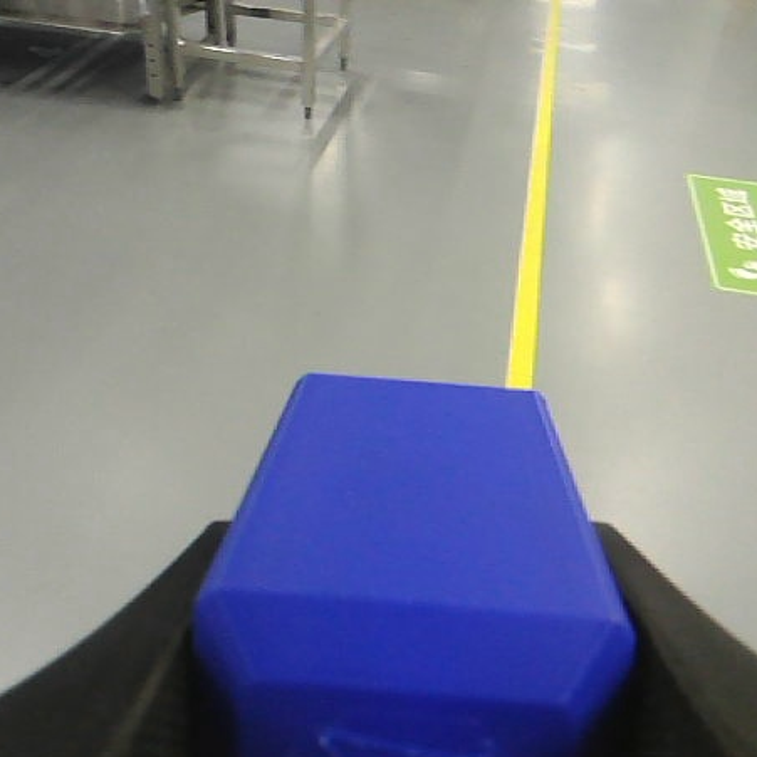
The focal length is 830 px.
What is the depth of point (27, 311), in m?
1.855
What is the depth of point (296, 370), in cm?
175.3
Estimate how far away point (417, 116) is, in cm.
302.2
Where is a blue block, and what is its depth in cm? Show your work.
Location: (412, 620)
Edge pixels: (202, 590), (616, 590)
Apparent size = 616 − 202 = 414 px
Physical size ≈ 4.6 cm
Distance from the camera = focal length × physical size ÷ apparent size = 830 × 4.6 ÷ 414 = 9.2 cm
